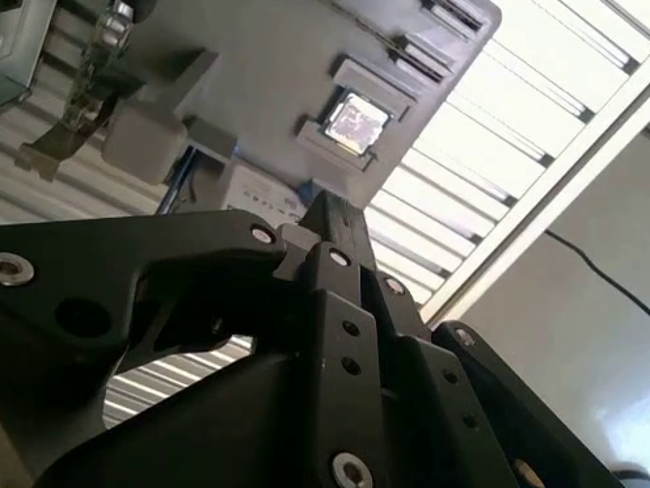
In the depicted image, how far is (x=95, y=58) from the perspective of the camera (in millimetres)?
260

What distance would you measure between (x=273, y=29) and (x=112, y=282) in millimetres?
278

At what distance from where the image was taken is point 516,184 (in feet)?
1.271

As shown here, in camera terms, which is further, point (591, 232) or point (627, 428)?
point (627, 428)

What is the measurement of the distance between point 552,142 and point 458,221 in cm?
8.7

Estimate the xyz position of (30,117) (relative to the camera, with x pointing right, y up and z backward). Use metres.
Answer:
(-0.205, 0.088, -0.354)

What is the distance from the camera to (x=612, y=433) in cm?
167.2

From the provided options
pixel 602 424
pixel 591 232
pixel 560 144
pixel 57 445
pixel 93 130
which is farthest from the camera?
pixel 602 424

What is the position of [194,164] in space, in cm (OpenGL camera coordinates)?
(-8.2, 5.0, -32.2)

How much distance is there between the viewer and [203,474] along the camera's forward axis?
6.2cm

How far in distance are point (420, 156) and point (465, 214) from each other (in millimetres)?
63

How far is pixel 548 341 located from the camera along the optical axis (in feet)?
4.268

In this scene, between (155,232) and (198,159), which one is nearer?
(155,232)

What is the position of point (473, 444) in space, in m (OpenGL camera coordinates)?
(0.022, -0.029, -0.077)

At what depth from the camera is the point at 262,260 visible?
10.6 centimetres

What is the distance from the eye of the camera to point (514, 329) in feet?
4.207

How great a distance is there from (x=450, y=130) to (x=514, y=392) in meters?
0.287

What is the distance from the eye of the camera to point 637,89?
1.150 feet

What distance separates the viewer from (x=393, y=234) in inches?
16.13

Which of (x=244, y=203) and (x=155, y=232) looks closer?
(x=155, y=232)

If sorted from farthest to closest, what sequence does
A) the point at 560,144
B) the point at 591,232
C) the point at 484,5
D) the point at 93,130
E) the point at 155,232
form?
the point at 591,232, the point at 560,144, the point at 484,5, the point at 93,130, the point at 155,232

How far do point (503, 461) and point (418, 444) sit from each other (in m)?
0.013

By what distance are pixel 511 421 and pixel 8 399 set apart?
0.085 meters
